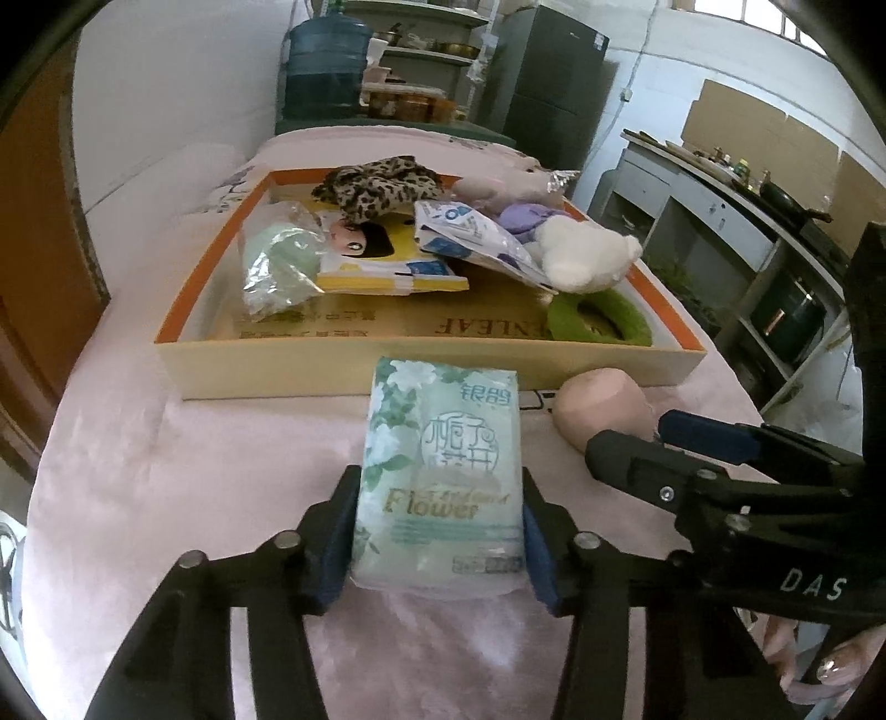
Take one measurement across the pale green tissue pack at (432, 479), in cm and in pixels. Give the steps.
Actual size ~ 4.8 cm
Edges: (361, 472), (522, 489)
Apparent size = sqrt((522 - 361)**2 + (489 - 472)**2) = 162 px
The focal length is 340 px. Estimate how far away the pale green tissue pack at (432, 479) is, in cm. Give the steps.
Depth = focal length * actual size / apparent size = 340 * 4.8 / 162 = 10.1 cm
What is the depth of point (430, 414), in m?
0.105
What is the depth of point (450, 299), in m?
0.192
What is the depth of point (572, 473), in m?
0.136
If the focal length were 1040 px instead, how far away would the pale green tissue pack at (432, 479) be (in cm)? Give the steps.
Depth = focal length * actual size / apparent size = 1040 * 4.8 / 162 = 30.8 cm
